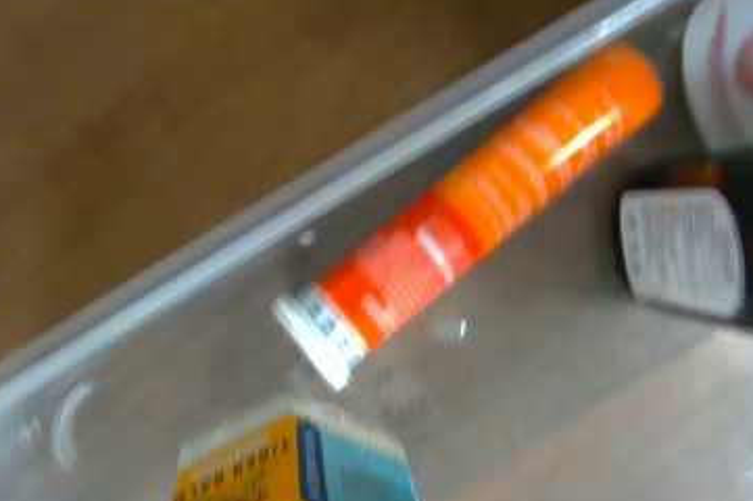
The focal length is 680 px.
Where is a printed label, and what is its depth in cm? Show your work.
Location: (678, 222)
Opposite edges: (682, 188), (682, 307)
Span in pixels = 307 - 188 = 119 px
Actual span ~ 3.7 cm
Depth = focal length * actual span / span in pixels = 680 * 3.7 / 119 = 21.1 cm
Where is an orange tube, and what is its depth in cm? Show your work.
Location: (341, 316)
Opposite edges: (302, 349), (656, 73)
Span in pixels = sqrt((656 - 302)**2 + (349 - 73)**2) = 449 px
Actual span ~ 14.5 cm
Depth = focal length * actual span / span in pixels = 680 * 14.5 / 449 = 22.0 cm
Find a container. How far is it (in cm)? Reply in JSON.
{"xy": [716, 476], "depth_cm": 25.8}
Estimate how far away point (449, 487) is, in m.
0.25
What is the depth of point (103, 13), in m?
0.22
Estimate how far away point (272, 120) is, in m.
0.23
